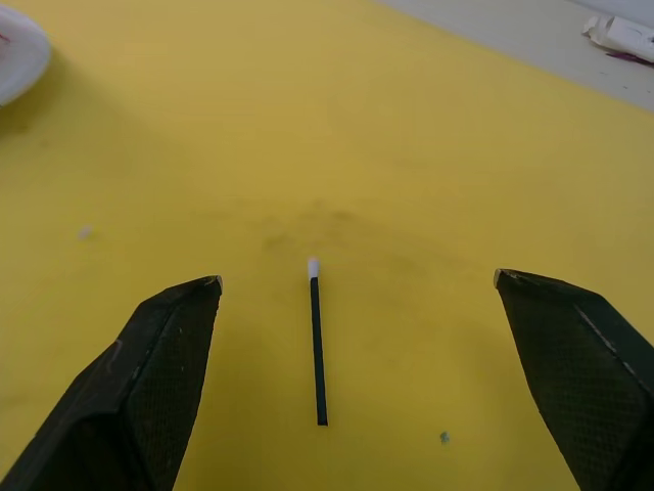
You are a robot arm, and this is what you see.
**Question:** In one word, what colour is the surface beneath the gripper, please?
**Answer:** Yellow

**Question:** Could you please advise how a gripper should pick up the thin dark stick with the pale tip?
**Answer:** Gently, by the middle of its dark shaft

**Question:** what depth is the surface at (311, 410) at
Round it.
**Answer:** 10 cm.

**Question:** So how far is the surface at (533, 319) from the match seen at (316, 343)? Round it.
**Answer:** 6 cm.

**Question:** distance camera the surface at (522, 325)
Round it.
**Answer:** 9 cm.

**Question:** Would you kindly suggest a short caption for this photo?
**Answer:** Dark pale-tipped stick between gripper fingers

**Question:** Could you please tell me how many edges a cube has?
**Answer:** A cube has twelve edges.

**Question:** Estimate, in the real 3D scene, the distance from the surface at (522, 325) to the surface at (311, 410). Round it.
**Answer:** 6 cm.

